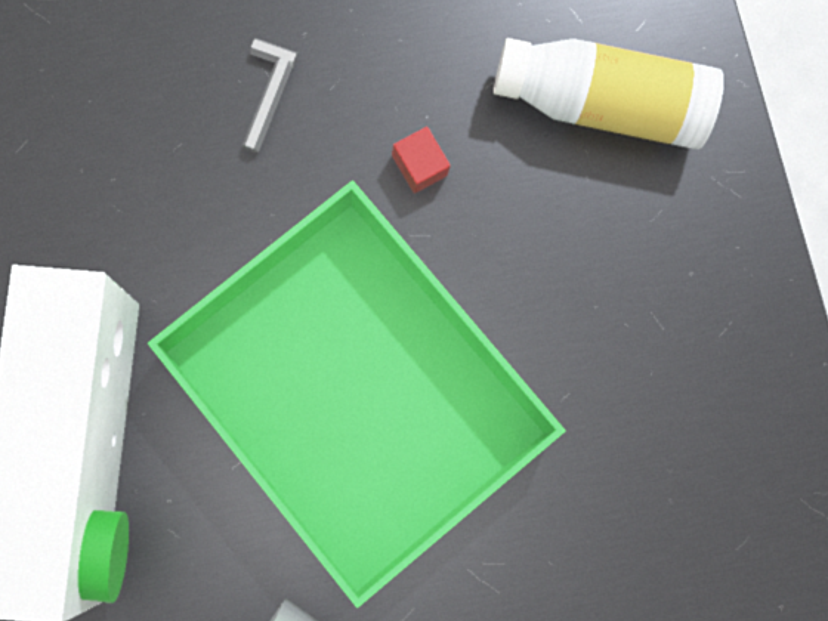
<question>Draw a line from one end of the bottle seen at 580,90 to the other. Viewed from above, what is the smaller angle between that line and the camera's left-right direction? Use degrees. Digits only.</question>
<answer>12</answer>
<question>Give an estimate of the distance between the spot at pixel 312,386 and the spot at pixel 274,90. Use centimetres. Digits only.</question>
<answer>16.4</answer>
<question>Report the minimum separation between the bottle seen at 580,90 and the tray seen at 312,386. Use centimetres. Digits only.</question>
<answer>9.3</answer>
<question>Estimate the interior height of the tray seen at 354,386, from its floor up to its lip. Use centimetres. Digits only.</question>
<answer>3.5</answer>
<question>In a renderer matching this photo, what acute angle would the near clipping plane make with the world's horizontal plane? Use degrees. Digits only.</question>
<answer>10</answer>
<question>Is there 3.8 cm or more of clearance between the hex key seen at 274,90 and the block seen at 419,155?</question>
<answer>Yes</answer>
